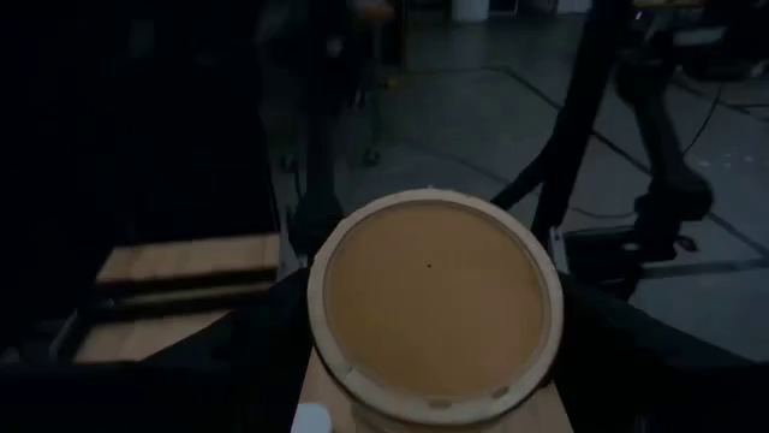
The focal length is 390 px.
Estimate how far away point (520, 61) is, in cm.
415.5
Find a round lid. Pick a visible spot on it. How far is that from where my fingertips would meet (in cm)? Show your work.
Where the fingertips would meet: at (423, 288), depth ≈ 11.0 cm
Round lid: at (434, 300), depth ≈ 9.1 cm
Ahead = object depth − fingertip depth = 9.1 − 11.0 = -1.9 cm
Right of the fingertips ≈ 0.1 cm
Down from the fingertips ≈ 0.0 cm
Distance = √(ahead² + right² + down²) = √((-1.9)² + 0.1² + 0.0²) = 1.9 cm
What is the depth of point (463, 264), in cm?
9.6
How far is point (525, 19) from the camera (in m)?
4.97
